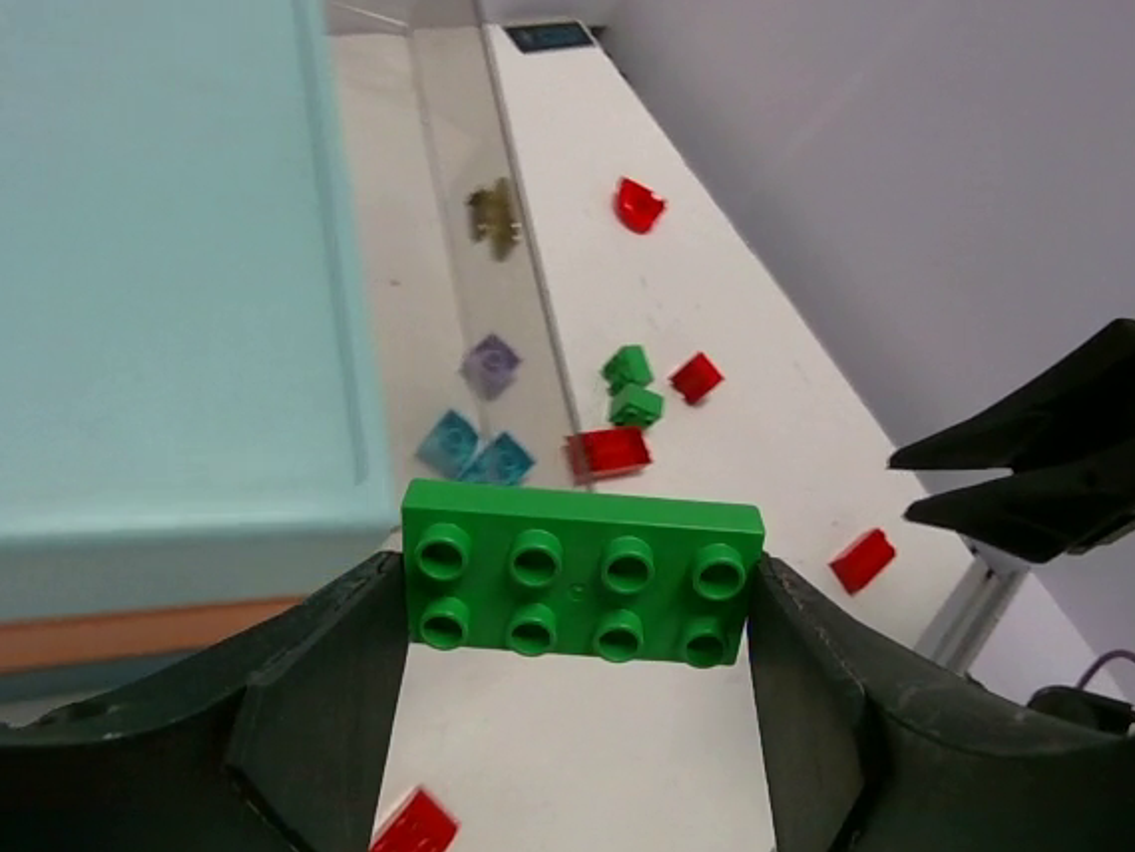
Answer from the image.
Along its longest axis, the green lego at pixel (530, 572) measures 6.0 centimetres.
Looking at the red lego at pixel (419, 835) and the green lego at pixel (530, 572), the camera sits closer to the green lego.
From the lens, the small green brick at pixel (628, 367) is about 60.7 centimetres away.
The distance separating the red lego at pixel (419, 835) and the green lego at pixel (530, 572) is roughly 33.5 centimetres.
